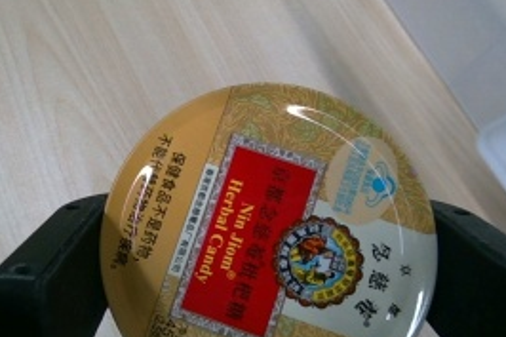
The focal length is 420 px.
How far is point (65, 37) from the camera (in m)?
0.20
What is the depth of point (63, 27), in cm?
20.2
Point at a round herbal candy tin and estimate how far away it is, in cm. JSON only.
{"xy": [271, 244], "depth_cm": 7.3}
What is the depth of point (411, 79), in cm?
19.0
